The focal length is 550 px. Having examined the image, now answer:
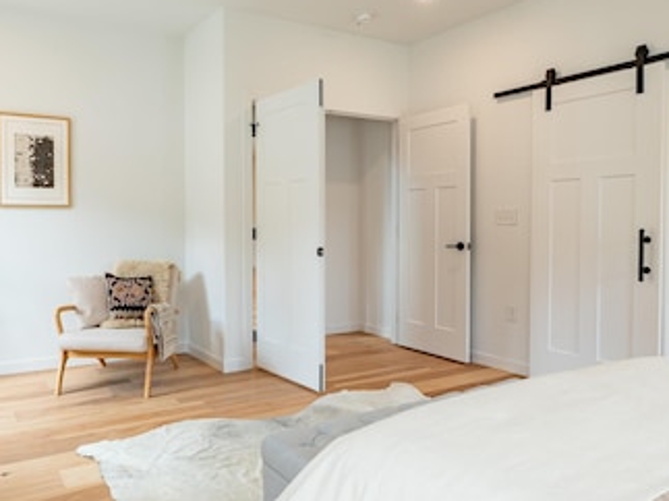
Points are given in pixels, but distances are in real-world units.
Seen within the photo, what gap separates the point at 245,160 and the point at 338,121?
1.84 metres

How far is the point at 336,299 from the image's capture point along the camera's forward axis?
586cm

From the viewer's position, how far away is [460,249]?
4.68m

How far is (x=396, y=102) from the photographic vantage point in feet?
16.7

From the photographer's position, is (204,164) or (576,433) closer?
(576,433)

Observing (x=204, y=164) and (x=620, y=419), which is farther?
(x=204, y=164)

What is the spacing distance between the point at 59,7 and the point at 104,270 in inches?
80.7

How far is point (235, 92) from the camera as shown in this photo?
412 cm

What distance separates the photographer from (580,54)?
396 centimetres

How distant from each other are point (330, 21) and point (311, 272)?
2.11m

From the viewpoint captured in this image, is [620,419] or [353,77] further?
[353,77]

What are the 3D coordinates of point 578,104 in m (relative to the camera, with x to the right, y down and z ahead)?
(1.62, -1.00, 3.96)

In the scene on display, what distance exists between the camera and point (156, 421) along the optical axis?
3103 millimetres

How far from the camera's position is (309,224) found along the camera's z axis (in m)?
3.80

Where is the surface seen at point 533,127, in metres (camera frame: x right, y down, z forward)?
(1.41, -0.90, 4.22)

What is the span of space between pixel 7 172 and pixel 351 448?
3.73 meters

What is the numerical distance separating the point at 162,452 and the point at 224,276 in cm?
174

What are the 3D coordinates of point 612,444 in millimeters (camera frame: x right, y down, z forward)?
(586, 415, 1298)

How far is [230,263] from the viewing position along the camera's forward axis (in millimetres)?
4208

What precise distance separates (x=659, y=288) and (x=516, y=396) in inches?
97.4

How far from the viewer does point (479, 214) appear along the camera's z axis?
4.66 metres

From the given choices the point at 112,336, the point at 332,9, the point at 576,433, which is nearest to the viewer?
the point at 576,433

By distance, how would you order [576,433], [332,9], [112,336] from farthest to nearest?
1. [332,9]
2. [112,336]
3. [576,433]
